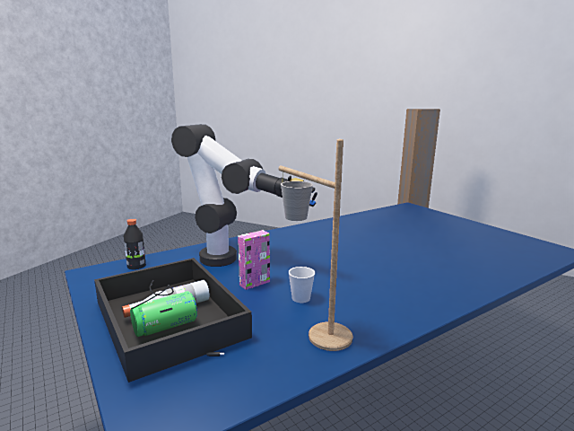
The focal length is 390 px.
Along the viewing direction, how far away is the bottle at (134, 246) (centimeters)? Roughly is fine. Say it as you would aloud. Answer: one hundred thirty-five centimetres
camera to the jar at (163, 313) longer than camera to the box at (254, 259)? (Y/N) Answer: N
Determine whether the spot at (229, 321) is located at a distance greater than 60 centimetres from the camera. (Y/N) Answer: Y
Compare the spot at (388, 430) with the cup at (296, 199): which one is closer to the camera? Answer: the cup at (296, 199)
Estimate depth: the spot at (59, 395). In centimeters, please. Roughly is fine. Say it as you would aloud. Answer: one hundred seventy-nine centimetres
